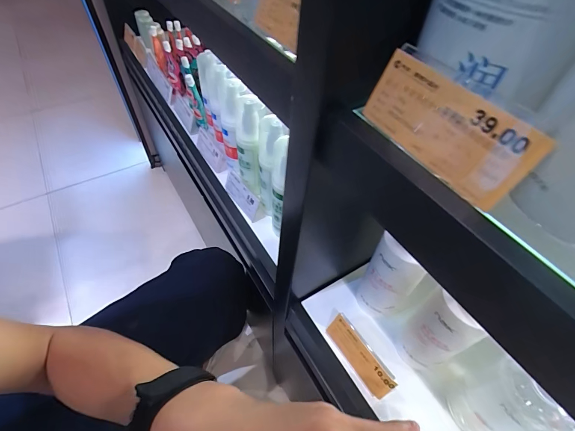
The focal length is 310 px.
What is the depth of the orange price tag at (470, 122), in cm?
15.5
